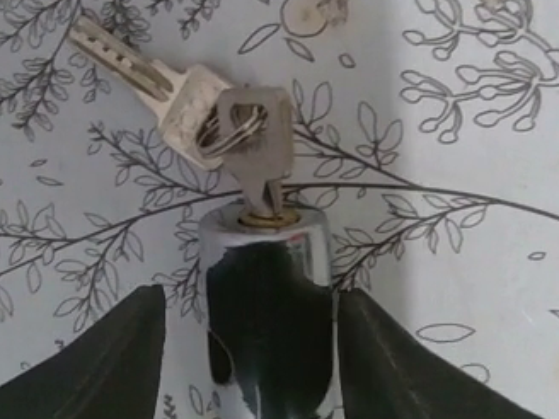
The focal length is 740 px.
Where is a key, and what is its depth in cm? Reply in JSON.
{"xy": [261, 157], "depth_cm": 13.5}
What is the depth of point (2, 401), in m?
0.09
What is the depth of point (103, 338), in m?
0.11
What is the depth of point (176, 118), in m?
0.15
